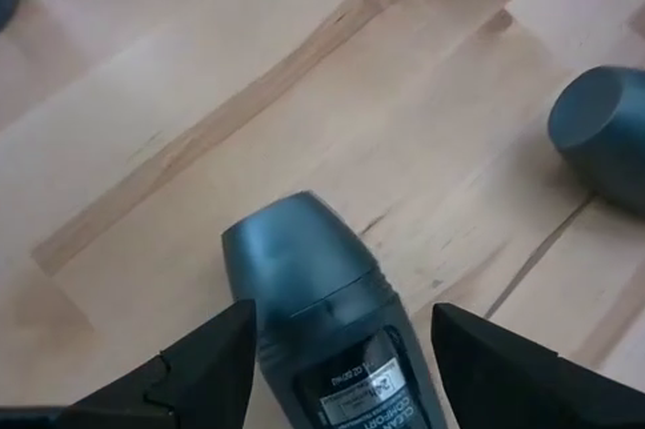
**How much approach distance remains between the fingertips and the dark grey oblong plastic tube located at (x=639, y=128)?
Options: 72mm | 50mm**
50mm

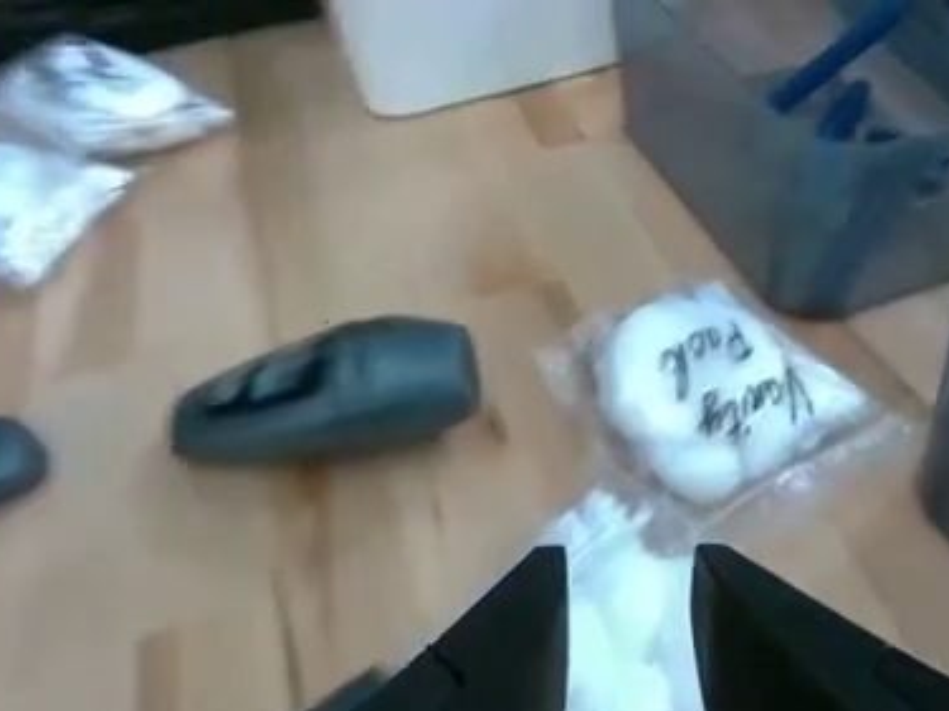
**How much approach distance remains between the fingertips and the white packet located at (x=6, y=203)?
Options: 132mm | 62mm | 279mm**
279mm

